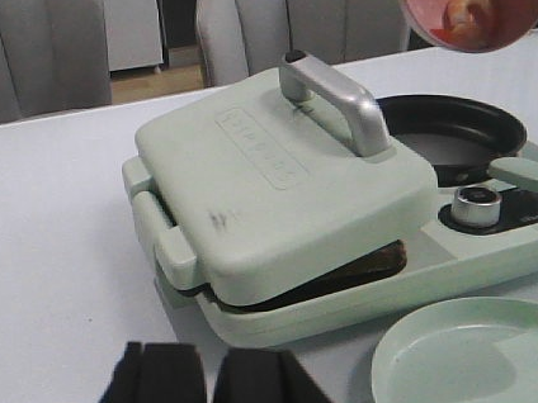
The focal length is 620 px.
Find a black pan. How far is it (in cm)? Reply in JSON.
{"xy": [458, 133], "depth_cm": 61.0}
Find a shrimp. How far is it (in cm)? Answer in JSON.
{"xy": [470, 9], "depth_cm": 53.5}
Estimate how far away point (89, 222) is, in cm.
63.0
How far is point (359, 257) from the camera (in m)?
0.42
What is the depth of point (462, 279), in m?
0.45
